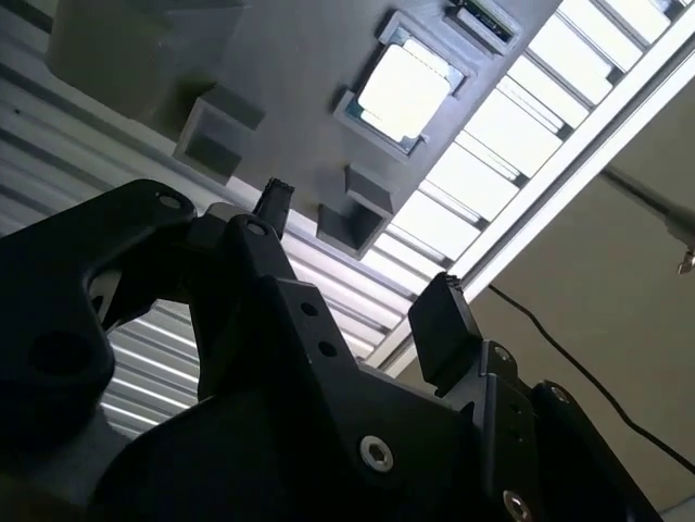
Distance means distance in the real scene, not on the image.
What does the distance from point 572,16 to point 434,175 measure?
0.117 meters

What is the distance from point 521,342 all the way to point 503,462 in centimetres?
148.7

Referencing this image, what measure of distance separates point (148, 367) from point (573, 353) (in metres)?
1.469

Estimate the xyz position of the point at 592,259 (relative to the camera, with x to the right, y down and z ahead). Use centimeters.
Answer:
(73.0, -0.2, 126.6)

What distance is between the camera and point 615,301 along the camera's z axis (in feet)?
4.422

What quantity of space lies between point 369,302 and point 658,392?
1736mm

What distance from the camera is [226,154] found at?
26.6 cm

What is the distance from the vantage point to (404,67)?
235mm

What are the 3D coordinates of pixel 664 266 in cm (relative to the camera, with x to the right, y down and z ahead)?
(95.7, 2.1, 128.1)

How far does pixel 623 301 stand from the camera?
1.348 m

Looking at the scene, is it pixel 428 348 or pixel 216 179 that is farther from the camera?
pixel 216 179

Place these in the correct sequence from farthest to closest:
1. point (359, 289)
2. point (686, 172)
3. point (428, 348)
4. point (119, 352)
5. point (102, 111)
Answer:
point (686, 172)
point (119, 352)
point (359, 289)
point (102, 111)
point (428, 348)

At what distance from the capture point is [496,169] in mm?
289

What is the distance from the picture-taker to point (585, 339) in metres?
1.432

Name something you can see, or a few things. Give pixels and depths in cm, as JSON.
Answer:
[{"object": "cpu", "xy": [404, 89], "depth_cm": 24.0}]

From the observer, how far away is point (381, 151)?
0.273 meters

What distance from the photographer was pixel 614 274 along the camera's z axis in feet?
4.243

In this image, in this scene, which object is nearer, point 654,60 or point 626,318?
point 654,60
